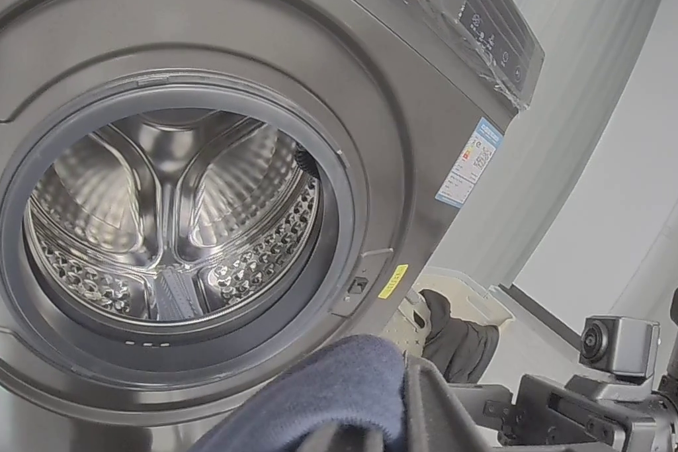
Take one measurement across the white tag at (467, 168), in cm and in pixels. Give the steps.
True span: about 11.2 cm
Opposite edges: (447, 203), (493, 127)
Span in pixels = sqrt((493 - 447)^2 + (203 - 127)^2) = 89 px
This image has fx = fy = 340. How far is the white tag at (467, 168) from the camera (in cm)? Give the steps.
Distance from the camera = focal length * true span / span in pixels = 340 * 11.2 / 89 = 42.8 cm
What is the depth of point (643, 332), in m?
0.15
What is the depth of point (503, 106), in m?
0.41
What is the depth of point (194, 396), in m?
0.33
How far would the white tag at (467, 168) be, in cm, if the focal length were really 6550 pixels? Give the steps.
Distance from the camera = focal length * true span / span in pixels = 6550 * 11.2 / 89 = 824.3 cm
